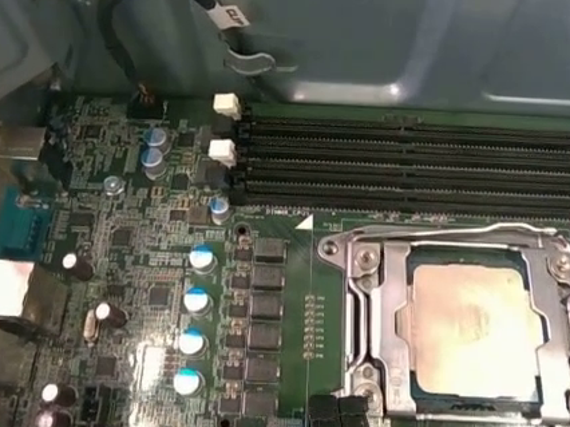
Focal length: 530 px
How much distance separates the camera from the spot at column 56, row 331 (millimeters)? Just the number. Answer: 177
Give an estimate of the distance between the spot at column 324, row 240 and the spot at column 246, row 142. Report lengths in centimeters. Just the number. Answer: 4.6
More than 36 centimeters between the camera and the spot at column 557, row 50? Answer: No.
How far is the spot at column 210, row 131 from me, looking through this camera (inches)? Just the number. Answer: 8.3
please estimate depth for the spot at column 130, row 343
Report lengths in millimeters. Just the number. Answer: 178
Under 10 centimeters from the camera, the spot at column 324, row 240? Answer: No.
